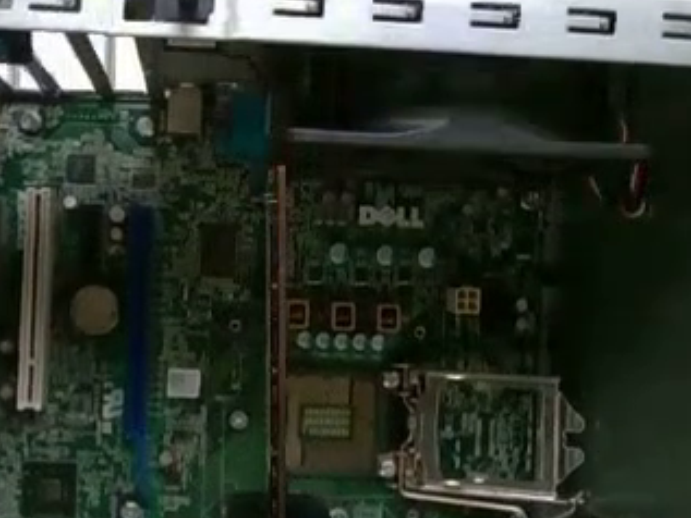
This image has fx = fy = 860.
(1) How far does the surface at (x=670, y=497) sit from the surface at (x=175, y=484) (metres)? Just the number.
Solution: 0.178
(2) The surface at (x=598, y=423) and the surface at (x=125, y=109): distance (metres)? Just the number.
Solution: 0.218
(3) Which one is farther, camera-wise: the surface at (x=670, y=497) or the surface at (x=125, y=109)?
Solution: surface at (x=125, y=109)
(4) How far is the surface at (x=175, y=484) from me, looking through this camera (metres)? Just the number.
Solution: 0.341
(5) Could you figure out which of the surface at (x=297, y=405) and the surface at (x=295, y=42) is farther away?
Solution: surface at (x=297, y=405)
